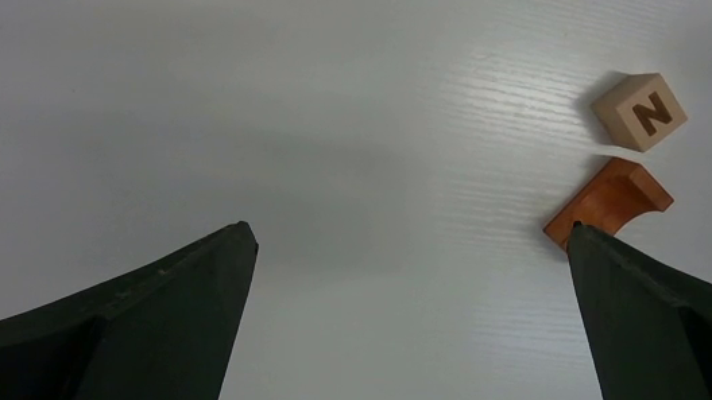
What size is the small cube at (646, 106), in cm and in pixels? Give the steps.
Physical span ≈ 3.7 cm
Endpoints: (608, 131), (670, 91)
Span in pixels = √((670 - 608)² + (131 - 91)²) = 74 px
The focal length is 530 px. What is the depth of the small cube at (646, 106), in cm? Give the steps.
Distance from the camera = focal length · physical span / span in pixels = 530 · 3.7 / 74 = 26.5 cm
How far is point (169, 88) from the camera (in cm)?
26.8
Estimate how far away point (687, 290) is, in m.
0.093
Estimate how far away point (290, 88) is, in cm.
27.5
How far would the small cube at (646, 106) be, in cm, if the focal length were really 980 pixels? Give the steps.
Distance from the camera = focal length · physical span / span in pixels = 980 · 3.7 / 74 = 49.0 cm
